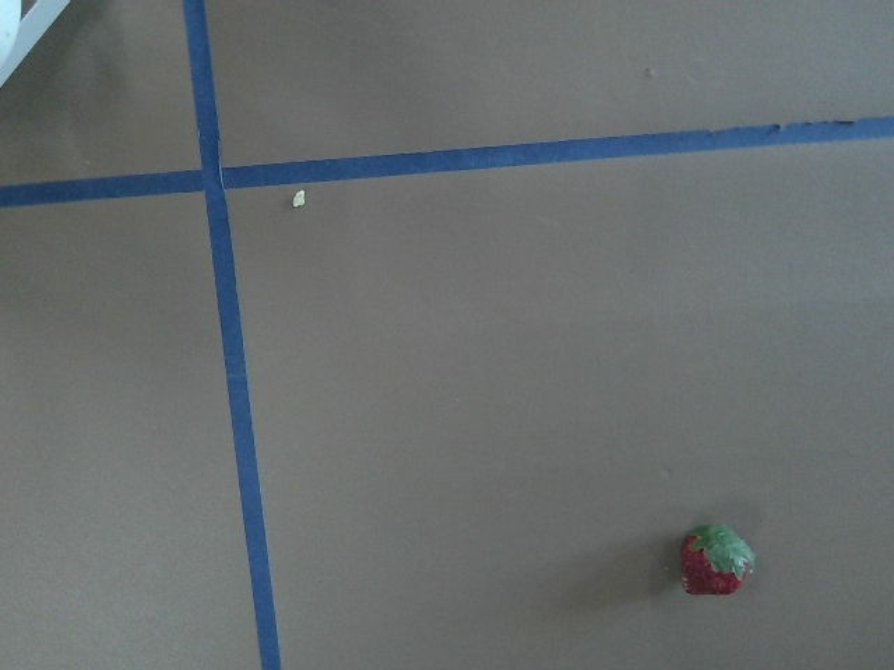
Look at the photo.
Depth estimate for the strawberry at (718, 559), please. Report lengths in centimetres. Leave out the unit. 30.0
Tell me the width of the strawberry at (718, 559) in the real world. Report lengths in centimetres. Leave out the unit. 3.2
